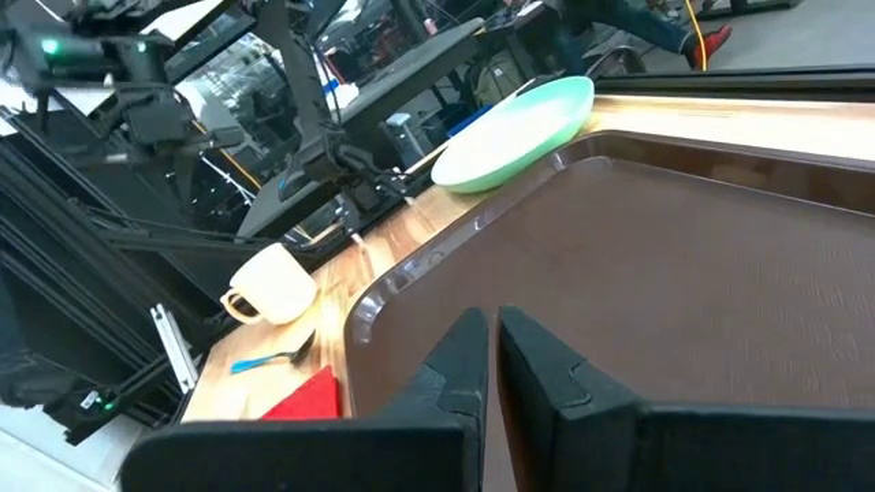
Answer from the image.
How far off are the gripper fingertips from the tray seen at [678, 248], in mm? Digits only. 263
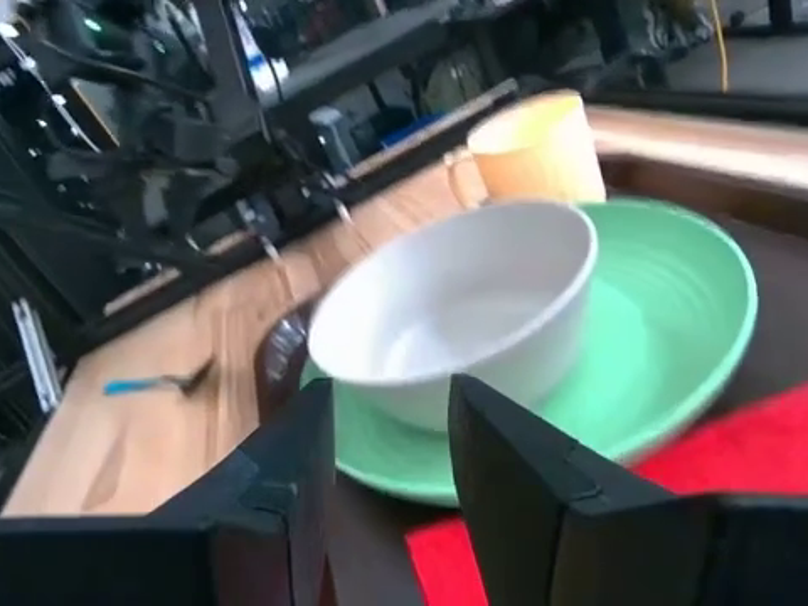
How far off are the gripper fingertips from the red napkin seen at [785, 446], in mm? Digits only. 197
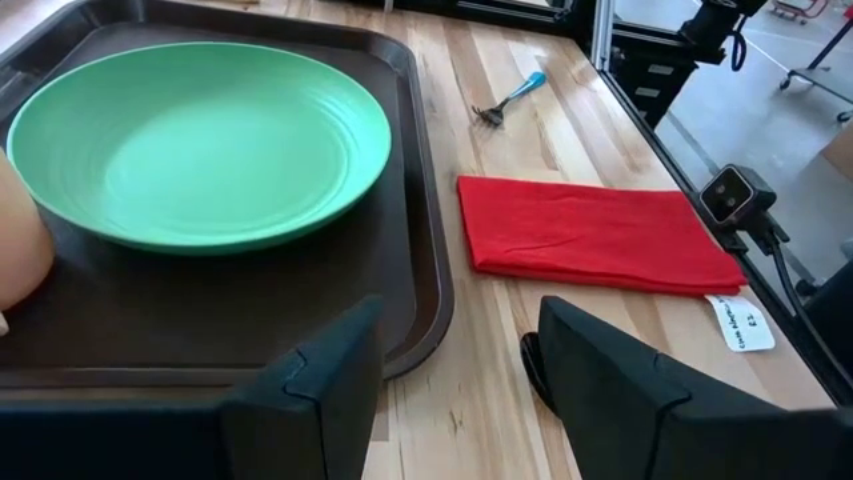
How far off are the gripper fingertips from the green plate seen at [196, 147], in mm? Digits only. 331
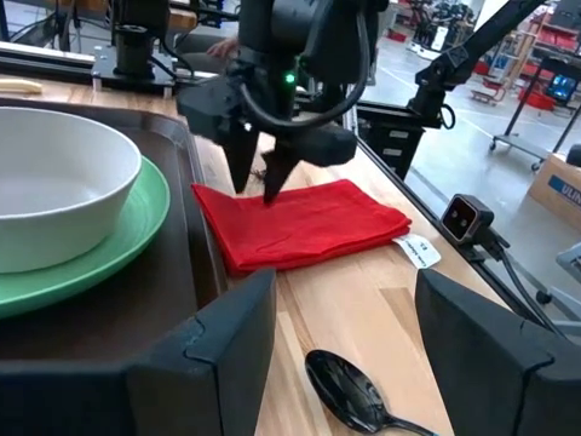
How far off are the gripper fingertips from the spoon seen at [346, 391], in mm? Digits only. 164
